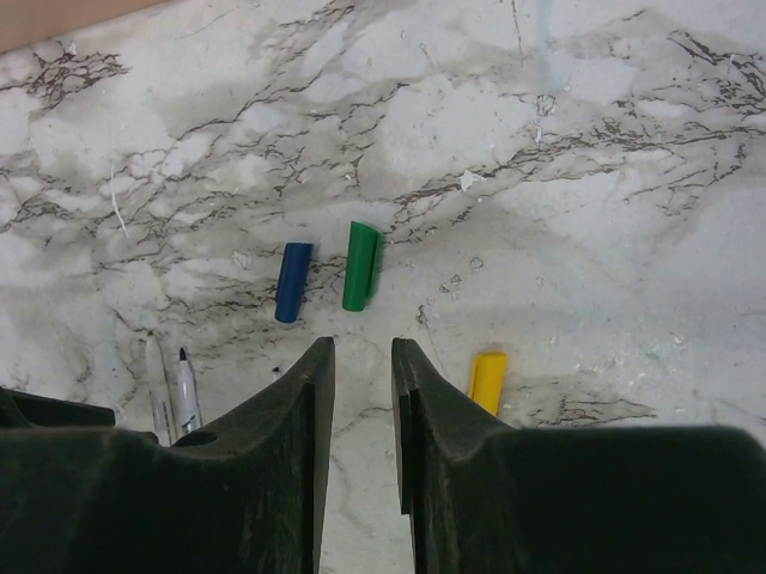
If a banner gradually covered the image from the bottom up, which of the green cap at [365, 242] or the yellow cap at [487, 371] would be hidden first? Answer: the yellow cap
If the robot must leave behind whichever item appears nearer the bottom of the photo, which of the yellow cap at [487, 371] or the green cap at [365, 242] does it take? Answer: the green cap
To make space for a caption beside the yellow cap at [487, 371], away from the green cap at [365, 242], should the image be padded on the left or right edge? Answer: right
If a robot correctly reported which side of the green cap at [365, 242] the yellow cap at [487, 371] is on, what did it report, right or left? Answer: right
